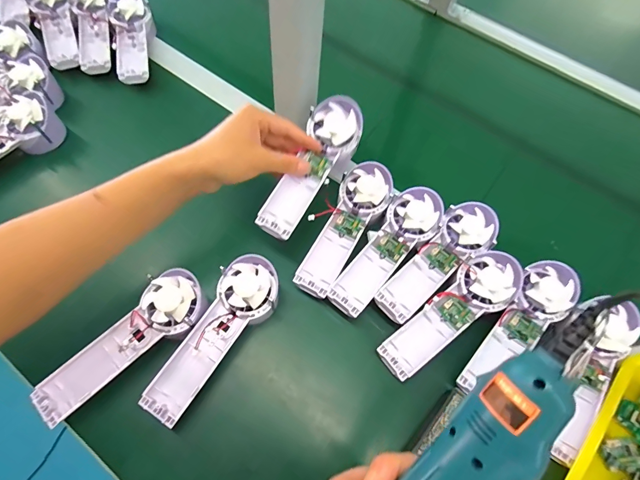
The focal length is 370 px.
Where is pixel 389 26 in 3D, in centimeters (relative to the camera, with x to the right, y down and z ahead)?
(14.3, -44.1, 75.4)

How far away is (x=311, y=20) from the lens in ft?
1.205

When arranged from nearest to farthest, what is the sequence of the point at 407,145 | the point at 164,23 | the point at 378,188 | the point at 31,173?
the point at 378,188 → the point at 31,173 → the point at 407,145 → the point at 164,23

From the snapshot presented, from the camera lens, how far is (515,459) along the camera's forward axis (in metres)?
0.178

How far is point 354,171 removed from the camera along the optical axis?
1.470 ft

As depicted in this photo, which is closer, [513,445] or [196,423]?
[513,445]

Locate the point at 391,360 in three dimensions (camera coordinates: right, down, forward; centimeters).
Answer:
(7.4, 12.5, 38.1)

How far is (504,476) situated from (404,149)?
93.8cm

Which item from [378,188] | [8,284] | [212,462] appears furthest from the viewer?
[378,188]

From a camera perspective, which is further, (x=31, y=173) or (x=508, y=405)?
(x=31, y=173)

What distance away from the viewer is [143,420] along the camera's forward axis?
35.3 cm

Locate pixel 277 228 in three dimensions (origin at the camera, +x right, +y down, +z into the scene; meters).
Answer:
(-0.046, -0.013, 0.395)

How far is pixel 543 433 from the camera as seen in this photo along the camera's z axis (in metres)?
0.175

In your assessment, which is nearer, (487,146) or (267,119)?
(267,119)

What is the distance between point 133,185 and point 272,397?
0.242m

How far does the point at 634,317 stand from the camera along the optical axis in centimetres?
37.9

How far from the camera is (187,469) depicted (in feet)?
1.116

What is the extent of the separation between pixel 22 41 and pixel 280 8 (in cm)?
41.1

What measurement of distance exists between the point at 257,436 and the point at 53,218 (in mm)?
265

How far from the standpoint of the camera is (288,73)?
16.18 inches

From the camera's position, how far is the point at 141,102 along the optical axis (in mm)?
538

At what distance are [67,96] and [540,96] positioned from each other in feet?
3.409

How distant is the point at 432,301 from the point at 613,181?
971 millimetres
